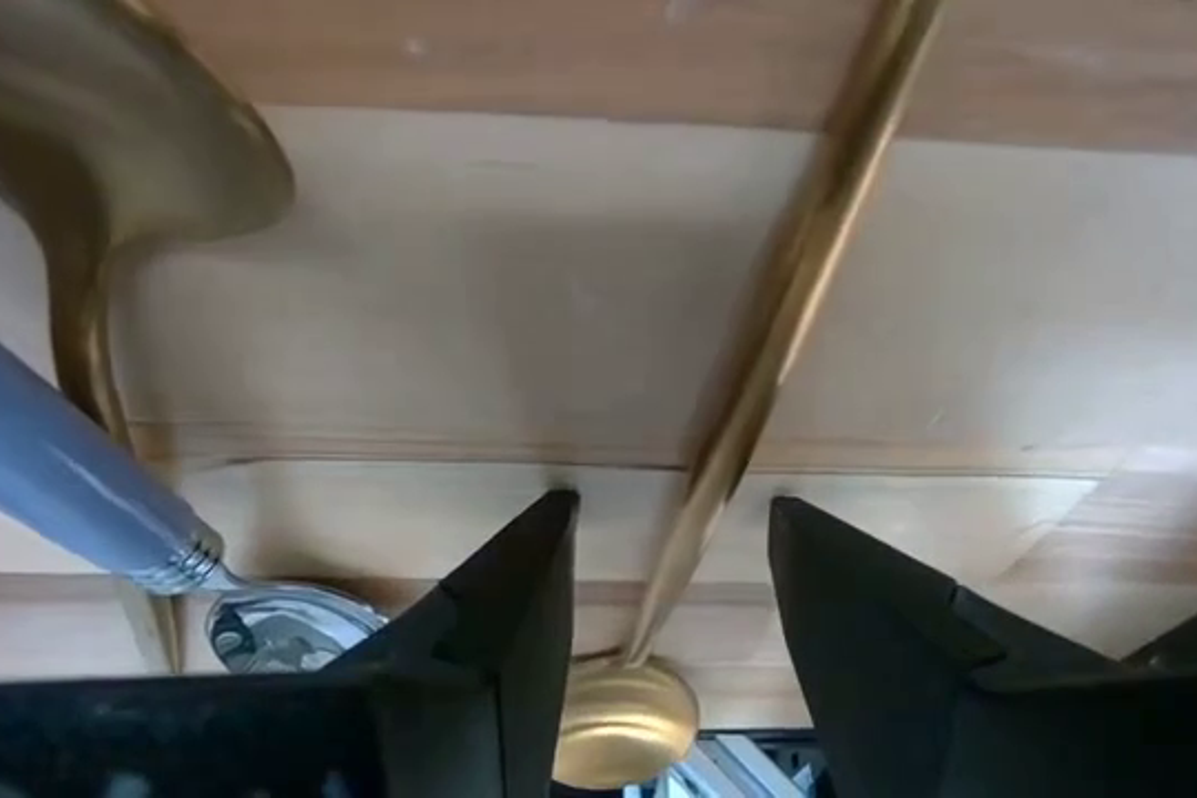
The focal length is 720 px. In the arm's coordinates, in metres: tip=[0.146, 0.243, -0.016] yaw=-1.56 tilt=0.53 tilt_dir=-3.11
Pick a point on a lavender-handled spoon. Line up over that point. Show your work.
Lavender-handled spoon: pixel (52, 479)
Spot straight below the gripper: (690, 515)
Gap right in the image ≈ -0.071 m
Gap up in the image ≈ 0.033 m
Image right, in the arm's axes = (cos(yaw), sin(yaw)) = (cos(-1.56), sin(-1.56)) = (0.011, -1.000)
Image up, in the arm's axes = (-sin(yaw), cos(yaw)) = (1.000, 0.011)
Move = gap right * image right + gap up * image up = -0.071 * (0.011, -1.000) + 0.033 * (1.000, 0.011) = (0.032, 0.071) m
Target = tip + move = (0.146, 0.243) + (0.032, 0.071) = (0.178, 0.314) m
Length of the move = sqrt(0.032^2 + 0.071^2) = 0.078 m
Lined up before moving (within 0.02 m)? 0.078 >= 0.02, so no
